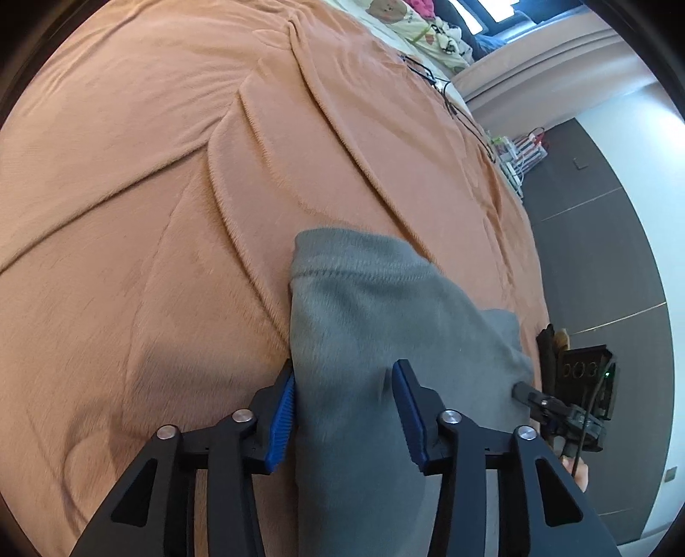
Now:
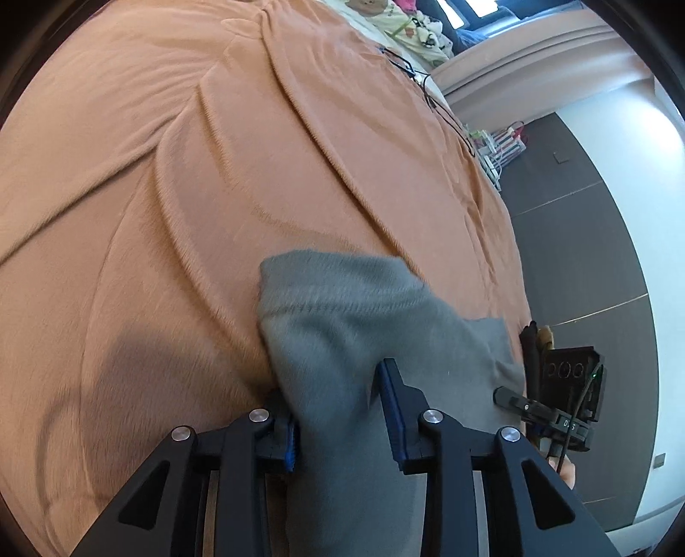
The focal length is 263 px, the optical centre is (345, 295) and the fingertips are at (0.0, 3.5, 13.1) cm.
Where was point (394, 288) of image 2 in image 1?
[404, 262]
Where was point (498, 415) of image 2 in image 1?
[514, 409]
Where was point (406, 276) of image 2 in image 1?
[414, 255]
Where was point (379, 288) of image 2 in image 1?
[390, 262]
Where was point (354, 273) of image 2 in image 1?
[370, 248]
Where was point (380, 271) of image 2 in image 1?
[391, 248]
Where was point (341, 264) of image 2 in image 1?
[360, 240]
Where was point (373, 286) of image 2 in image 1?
[385, 260]
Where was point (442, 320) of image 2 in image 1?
[449, 298]
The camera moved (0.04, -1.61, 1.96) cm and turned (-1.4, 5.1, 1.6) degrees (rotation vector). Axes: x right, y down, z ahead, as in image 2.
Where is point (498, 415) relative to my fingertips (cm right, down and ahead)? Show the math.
Same point in image 1: (514, 409)
Lens distortion: too large to triangulate
Depth ≈ 18.6 cm
Right of the camera ≈ 13.5 cm
Down from the camera ≈ 10.6 cm
From the fingertips = (right, down, depth) - fingertips = (13.5, 10.6, 18.6) - (0.0, 3.5, 13.1) = (13.5, 7.1, 5.5) cm
Between the fingers? no
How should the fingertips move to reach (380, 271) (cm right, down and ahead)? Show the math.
Same point in image 1: (391, 248)
Lens distortion: too large to triangulate
Depth ≈ 12.6 cm
Right of the camera = (x - centre x) · depth / focal length = (380 - 345) · 12.6 / 263 = 1.7 cm
Down from the camera = (y - centre y) · depth / focal length = (271 - 295) · 12.6 / 263 = -1.1 cm
From the fingertips = (right, down, depth) - fingertips = (1.7, -1.1, 12.6) - (0.0, 3.5, 13.1) = (1.7, -4.6, -0.5) cm
Between the fingers? no
